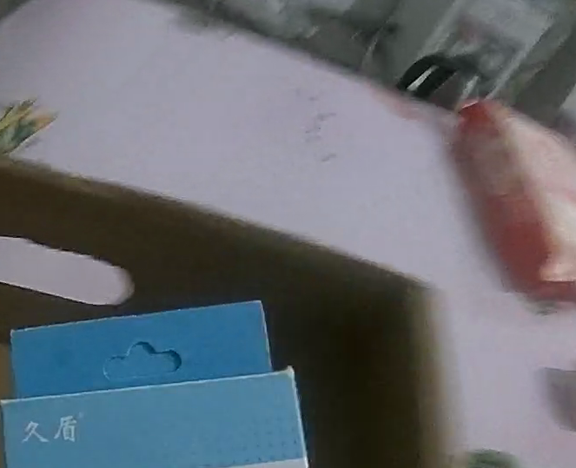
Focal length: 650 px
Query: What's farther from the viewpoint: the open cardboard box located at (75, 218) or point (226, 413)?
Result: the open cardboard box located at (75, 218)
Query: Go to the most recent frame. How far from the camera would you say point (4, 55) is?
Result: 44.0 centimeters
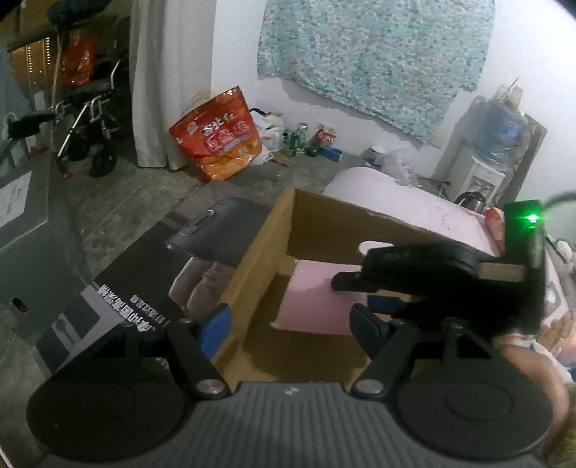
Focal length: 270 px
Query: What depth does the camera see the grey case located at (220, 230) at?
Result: 47.9 centimeters
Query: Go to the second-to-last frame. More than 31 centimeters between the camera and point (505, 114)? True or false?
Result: true
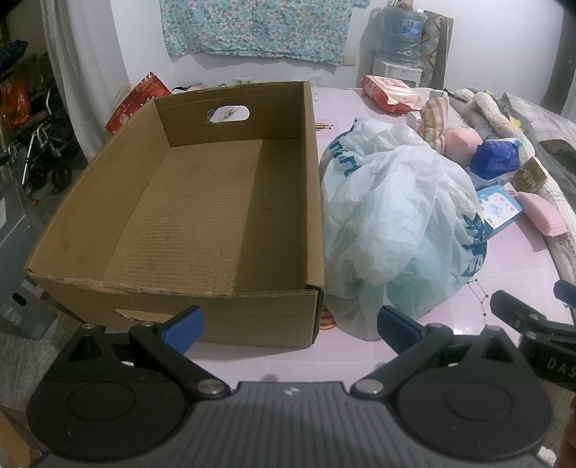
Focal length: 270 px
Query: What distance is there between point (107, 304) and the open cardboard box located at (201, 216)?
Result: 19.4 centimeters
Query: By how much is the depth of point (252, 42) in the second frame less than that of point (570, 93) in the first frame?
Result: 44.6 centimeters
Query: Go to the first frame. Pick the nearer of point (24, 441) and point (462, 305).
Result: point (24, 441)
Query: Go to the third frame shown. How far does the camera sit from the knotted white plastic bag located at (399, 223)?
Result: 19.4 centimeters
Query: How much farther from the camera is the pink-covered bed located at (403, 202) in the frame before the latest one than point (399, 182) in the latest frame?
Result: 34.9 centimeters
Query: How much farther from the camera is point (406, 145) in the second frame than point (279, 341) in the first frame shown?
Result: 130.0 centimeters
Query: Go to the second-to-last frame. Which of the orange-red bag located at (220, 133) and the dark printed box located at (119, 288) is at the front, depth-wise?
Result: the dark printed box
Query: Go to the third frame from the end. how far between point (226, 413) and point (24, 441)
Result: 4.1 centimeters
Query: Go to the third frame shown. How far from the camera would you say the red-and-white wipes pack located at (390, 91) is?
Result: 52.3 centimeters
